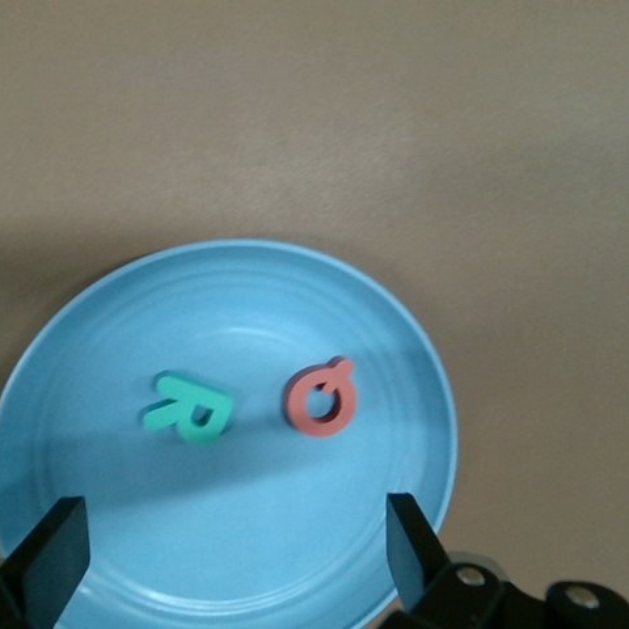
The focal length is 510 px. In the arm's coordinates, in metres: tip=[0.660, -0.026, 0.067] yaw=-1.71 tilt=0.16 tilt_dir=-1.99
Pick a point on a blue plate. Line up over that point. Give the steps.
Blue plate: at (252, 530)
Spot straight below the gripper: (223, 430)
Error right in the image ≈ 0.012 m
Error up in the image ≈ -0.053 m
Image right, in the arm's axes = (cos(yaw), sin(yaw)) = (cos(-1.71), sin(-1.71)) = (-0.139, -0.990)
Image up, in the arm's axes = (-sin(yaw), cos(yaw)) = (0.990, -0.139)
Move = error right × image right + error up × image up = 0.012 × (-0.139, -0.990) + (-0.053) × (0.990, -0.139) = (-0.054, -0.005) m
Goal = tip + move = (0.660, -0.026) + (-0.054, -0.005) = (0.606, -0.031) m
Distance to move = √((-0.054)² + (-0.005)²) = 0.054 m
Lined up before moving (within 0.02 m)? 0.054 ≥ 0.02, so no
